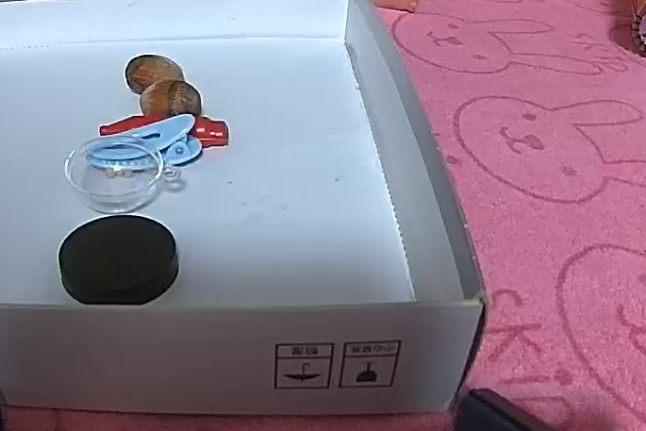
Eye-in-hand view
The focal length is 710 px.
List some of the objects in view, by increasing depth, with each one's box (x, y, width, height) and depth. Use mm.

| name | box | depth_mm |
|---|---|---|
| black round disc | [58, 215, 120, 90] | 191 |
| blue hair clip | [85, 113, 117, 58] | 232 |
| brown nut | [140, 79, 62, 37] | 252 |
| brown nut | [124, 55, 60, 39] | 274 |

